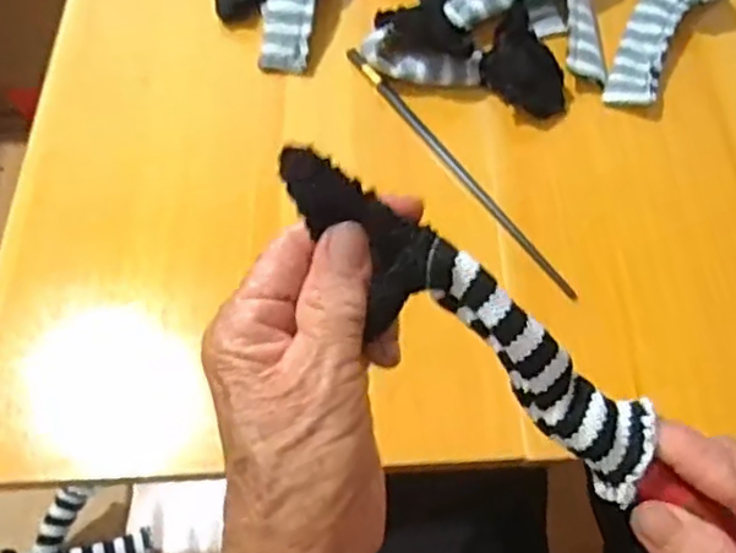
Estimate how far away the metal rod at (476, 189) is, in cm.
48.9
